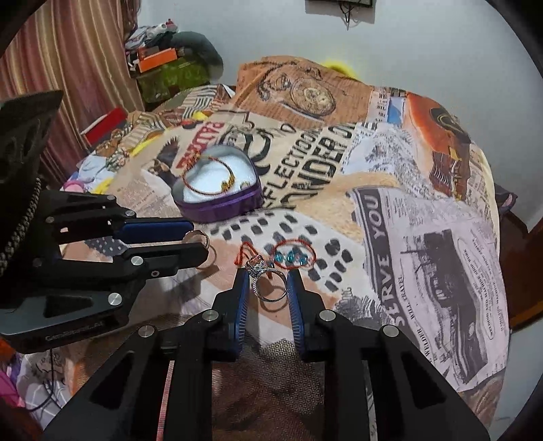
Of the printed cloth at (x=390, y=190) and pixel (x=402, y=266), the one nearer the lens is pixel (x=402, y=266).
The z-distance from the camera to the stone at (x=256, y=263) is 5.7 in.
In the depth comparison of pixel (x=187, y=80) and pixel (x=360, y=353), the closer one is pixel (x=360, y=353).
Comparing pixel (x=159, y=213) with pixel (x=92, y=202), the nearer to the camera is pixel (x=92, y=202).
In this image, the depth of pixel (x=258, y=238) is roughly 6.4 in.
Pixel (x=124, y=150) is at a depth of 25.8 in.
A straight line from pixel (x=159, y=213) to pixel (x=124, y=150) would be 25.8 in long.
